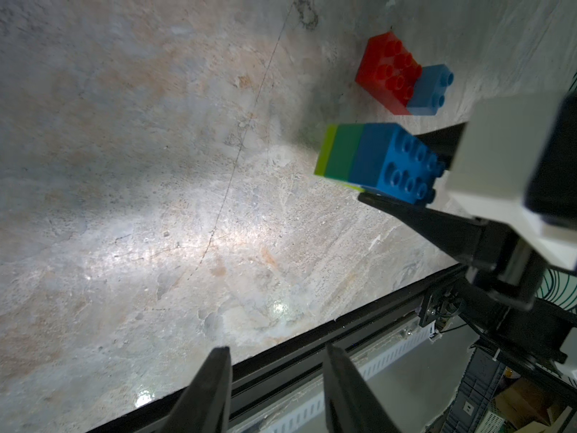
Compute the lateral displacement of the red brick near [385, 71] from the center of the fingertips. Answer in cm.
right 8.5 centimeters
How much approach distance remains between the fingertips and the red brick near [385, 71]? Answer in cm.
about 15.3 centimeters
In the wrist cam view, is the red brick near [385, 71] up or down from where the gripper points, and by how much? Answer in cm.
up 9.9 centimeters
